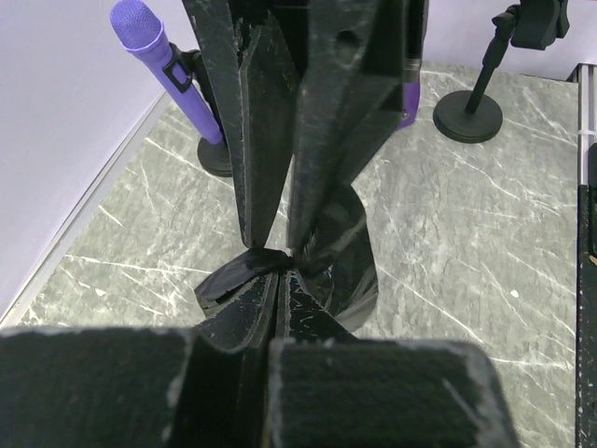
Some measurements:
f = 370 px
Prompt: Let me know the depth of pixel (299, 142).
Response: Relative to the camera, pixel (299, 142) sits at a depth of 11.9 cm.

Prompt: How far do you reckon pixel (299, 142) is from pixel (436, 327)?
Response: The actual distance between pixel (299, 142) and pixel (436, 327) is close to 41.3 cm.

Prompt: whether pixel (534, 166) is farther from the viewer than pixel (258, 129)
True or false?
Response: true

